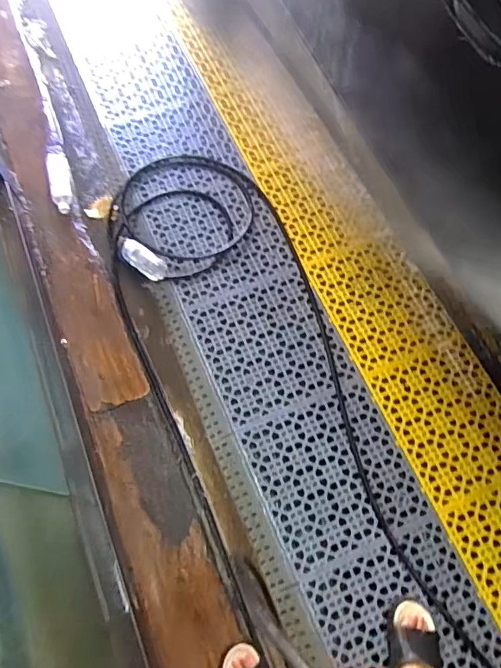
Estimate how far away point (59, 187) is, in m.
1.408
